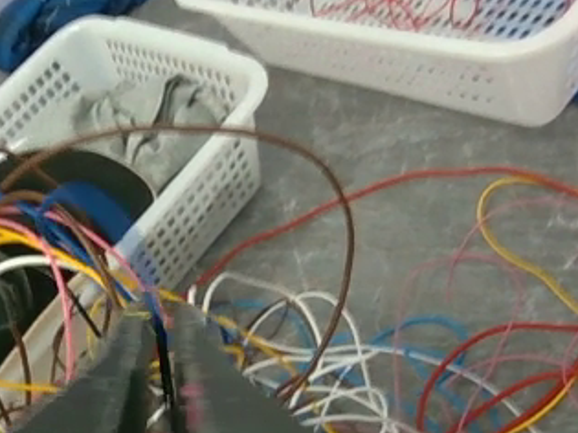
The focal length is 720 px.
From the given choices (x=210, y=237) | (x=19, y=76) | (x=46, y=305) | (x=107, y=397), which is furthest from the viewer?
(x=19, y=76)

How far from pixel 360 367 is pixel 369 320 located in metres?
0.034

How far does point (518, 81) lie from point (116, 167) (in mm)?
272

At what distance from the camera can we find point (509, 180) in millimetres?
501

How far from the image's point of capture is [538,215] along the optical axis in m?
0.482

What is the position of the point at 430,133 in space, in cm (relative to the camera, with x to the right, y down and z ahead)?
(10.2, -6.1, 55.2)

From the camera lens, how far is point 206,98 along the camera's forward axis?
544 millimetres

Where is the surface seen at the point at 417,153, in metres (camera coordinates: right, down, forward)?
(0.091, -0.046, 0.546)

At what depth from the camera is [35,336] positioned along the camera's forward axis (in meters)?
0.411

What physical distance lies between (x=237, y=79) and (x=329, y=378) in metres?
0.216

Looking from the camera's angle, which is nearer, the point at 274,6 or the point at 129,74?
the point at 129,74

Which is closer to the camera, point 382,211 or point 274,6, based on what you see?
point 382,211

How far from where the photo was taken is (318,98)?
0.617 meters

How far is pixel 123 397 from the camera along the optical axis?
0.091 meters

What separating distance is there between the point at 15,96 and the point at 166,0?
0.258m

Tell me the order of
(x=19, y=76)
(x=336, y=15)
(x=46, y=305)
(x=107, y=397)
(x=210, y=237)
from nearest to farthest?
(x=107, y=397), (x=46, y=305), (x=210, y=237), (x=19, y=76), (x=336, y=15)

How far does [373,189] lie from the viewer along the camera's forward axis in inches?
21.18

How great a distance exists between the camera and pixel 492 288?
0.461m

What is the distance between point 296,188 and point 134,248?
16.6 cm

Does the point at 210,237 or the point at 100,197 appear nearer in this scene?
the point at 100,197

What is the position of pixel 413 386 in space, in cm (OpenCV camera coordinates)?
(7.2, 10.0, 43.7)

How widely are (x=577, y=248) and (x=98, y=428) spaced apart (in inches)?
16.70

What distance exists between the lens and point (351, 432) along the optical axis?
0.432 m
